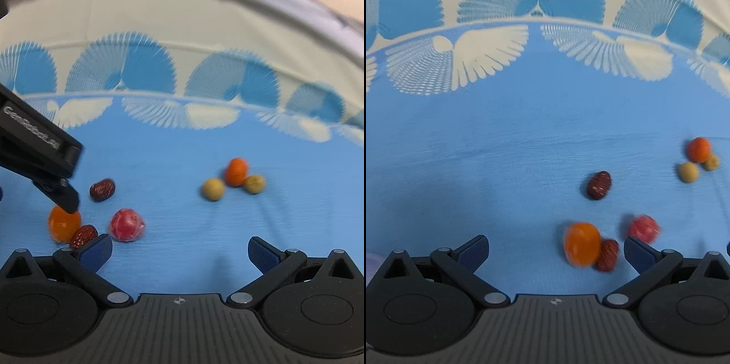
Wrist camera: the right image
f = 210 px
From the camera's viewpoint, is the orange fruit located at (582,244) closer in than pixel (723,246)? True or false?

true

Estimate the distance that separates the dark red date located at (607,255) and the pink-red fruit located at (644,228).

4.4 centimeters

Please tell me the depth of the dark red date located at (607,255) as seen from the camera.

17.6 centimeters

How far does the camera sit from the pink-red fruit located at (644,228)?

18.0 centimeters

